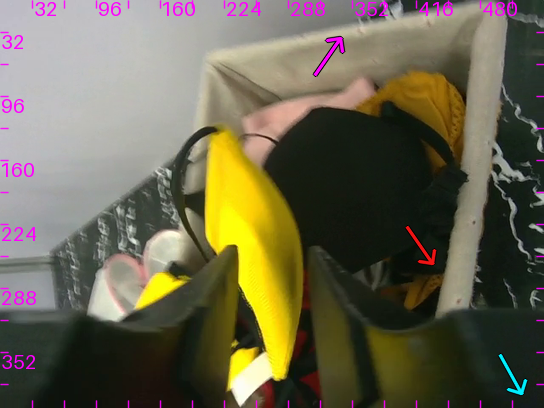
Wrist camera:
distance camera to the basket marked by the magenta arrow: 25.4cm
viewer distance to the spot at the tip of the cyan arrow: 2.9cm
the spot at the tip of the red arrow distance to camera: 20.5cm
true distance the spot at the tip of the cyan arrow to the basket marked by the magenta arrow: 26.9cm
